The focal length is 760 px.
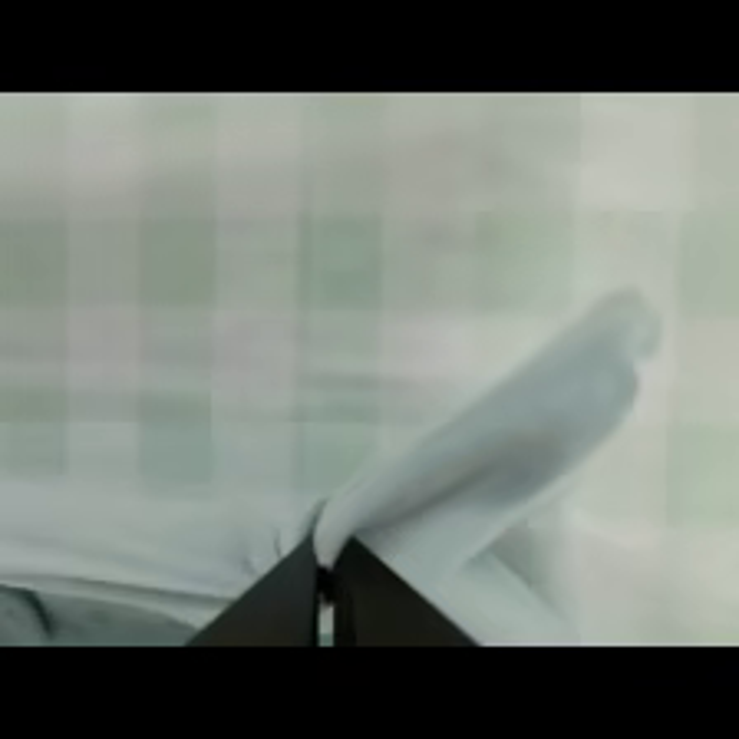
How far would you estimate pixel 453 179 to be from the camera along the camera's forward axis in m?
0.32

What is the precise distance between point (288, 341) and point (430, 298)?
0.07 metres

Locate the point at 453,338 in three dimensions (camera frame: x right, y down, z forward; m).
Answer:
(0.058, -0.032, 0.332)

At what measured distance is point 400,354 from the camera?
1.110ft

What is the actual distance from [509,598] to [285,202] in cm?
20.1

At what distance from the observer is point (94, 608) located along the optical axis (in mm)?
361

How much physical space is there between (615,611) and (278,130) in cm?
25.6

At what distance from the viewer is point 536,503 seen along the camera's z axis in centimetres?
32.3

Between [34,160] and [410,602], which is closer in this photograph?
[410,602]

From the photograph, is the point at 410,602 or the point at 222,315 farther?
the point at 222,315

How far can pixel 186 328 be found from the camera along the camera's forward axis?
0.36 metres

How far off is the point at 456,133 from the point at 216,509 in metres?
0.20

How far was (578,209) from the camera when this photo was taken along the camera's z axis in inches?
12.27

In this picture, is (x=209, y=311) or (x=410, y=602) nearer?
(x=410, y=602)

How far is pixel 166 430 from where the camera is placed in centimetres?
36.3

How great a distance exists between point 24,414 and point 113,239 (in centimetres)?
9.8

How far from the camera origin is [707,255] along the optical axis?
0.987 feet

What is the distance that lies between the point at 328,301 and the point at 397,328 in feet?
0.11

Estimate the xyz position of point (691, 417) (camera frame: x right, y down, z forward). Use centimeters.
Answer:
(15.0, 0.3, 30.8)

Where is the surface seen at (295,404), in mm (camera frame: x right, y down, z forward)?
(-12, -3, 353)

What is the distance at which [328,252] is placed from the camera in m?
0.34
